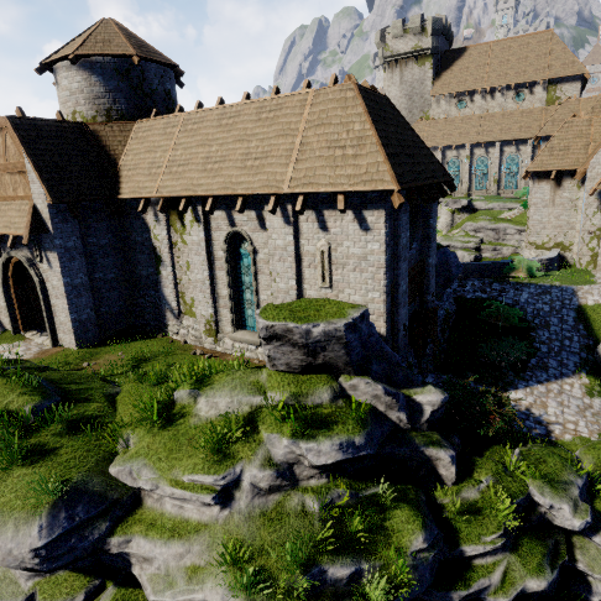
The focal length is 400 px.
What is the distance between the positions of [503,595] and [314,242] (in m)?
9.74

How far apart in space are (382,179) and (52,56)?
55.6ft

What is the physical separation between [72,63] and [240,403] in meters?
16.0

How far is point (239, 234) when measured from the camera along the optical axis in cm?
1438

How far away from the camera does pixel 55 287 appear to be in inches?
616

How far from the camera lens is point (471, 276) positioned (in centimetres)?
2430

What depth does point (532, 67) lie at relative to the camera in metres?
41.1

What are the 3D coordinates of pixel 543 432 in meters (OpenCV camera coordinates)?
(7.78, 4.16, 13.00)

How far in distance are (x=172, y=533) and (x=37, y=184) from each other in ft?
42.2

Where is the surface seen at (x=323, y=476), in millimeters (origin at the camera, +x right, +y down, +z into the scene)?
(502, 3867, 9062)

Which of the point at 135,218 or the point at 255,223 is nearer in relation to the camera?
the point at 255,223

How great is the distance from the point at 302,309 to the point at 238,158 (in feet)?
21.5

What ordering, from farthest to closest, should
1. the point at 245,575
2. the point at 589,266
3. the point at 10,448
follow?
1. the point at 589,266
2. the point at 10,448
3. the point at 245,575

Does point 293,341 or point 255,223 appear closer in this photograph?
point 293,341

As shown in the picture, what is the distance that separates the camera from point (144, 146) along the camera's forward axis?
53.4 feet

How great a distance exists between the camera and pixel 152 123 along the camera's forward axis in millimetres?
16446

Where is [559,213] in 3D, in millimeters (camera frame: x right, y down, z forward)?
(17386, -5936, 26240)

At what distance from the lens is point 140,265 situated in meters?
17.3

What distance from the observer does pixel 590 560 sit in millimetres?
10119

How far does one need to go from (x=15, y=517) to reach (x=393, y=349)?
33.3 ft

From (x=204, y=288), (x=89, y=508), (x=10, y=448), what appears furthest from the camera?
(x=204, y=288)

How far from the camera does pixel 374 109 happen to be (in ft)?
39.8
